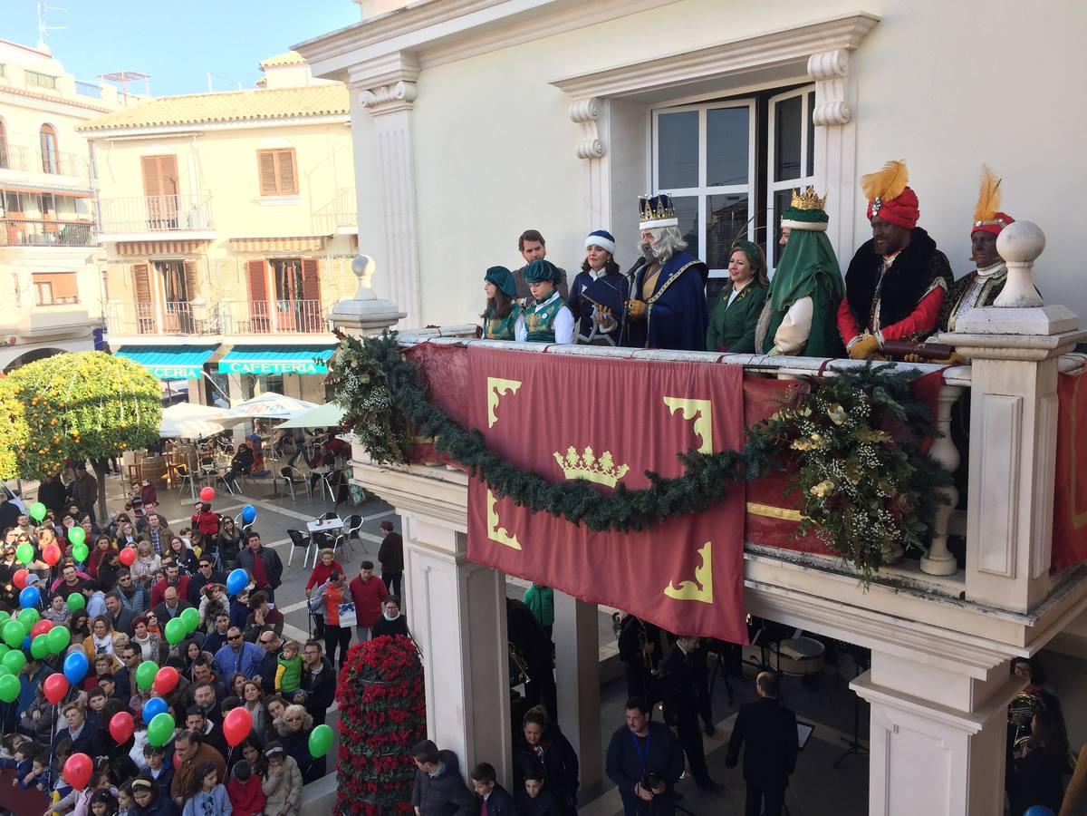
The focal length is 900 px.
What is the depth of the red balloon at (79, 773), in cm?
785.9
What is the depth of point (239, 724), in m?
8.008
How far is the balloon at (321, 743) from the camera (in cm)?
846.1
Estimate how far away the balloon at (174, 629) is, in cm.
1017.2
